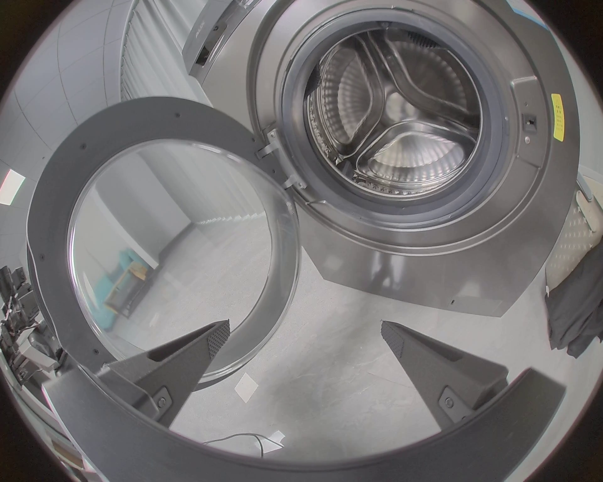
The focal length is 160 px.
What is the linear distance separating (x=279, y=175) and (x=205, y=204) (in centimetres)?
217.0

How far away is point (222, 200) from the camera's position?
1733 millimetres

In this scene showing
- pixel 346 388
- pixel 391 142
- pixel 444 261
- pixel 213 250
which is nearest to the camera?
pixel 444 261

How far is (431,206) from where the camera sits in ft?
0.726

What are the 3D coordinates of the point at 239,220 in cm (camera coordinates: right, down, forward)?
(-72.5, -24.2, 182.2)

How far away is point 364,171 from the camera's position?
1.614 ft

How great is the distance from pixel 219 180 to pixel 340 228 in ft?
5.039

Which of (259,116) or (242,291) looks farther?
(242,291)

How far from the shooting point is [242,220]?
1.752 m

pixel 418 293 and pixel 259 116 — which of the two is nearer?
pixel 259 116

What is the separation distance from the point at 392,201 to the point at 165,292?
6.928ft

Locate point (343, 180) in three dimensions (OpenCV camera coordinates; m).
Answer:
(0.090, -0.133, 0.340)

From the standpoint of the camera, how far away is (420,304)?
0.390 m

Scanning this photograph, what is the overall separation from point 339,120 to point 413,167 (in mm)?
272

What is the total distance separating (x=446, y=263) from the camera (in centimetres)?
25.0

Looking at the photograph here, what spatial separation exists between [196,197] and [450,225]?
256.1 cm

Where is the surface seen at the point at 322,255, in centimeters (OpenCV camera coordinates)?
(6.0, 4.4, 49.3)

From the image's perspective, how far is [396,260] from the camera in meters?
0.328

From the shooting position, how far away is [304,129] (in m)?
0.261

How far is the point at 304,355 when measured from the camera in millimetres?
459

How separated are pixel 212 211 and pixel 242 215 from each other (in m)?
0.696

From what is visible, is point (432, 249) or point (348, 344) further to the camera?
point (348, 344)

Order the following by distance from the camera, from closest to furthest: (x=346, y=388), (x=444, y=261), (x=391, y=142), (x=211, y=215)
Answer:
(x=444, y=261) → (x=346, y=388) → (x=391, y=142) → (x=211, y=215)
